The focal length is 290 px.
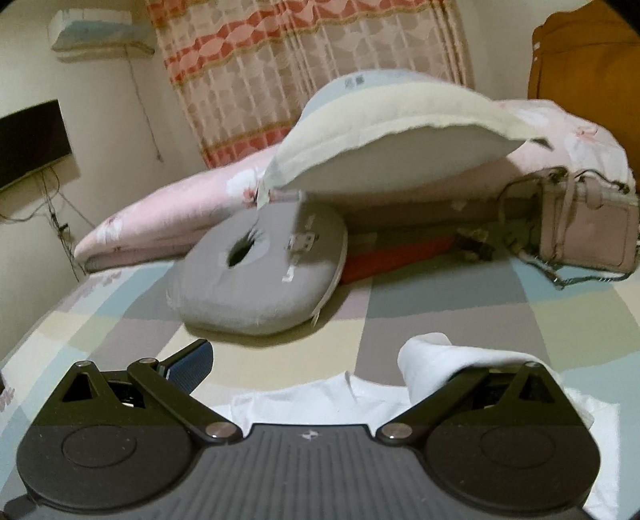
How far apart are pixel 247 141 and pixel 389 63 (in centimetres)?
124.9

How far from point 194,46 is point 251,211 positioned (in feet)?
7.465

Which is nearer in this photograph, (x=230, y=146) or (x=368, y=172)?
(x=368, y=172)

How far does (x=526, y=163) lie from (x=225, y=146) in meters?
2.305

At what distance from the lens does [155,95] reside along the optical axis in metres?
2.016

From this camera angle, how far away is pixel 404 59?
5.155 ft

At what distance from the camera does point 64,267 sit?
1.354 meters

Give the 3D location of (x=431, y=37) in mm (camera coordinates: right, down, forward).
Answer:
(828, -1620, 1416)

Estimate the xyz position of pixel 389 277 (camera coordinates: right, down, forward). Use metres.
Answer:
(0.128, 0.003, 0.469)

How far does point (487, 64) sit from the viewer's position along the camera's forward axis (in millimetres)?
1420

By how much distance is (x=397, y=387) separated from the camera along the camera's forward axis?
293mm

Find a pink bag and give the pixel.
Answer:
[584,228]

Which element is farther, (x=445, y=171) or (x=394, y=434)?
(x=445, y=171)

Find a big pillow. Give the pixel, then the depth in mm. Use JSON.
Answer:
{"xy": [400, 131], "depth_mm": 326}

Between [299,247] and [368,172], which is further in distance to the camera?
[299,247]

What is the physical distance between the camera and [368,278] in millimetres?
484

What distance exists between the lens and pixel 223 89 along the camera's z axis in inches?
77.34

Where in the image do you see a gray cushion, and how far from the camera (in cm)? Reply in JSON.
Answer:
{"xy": [260, 276], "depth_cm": 44.4}

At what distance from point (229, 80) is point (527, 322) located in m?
2.431

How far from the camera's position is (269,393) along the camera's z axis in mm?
333
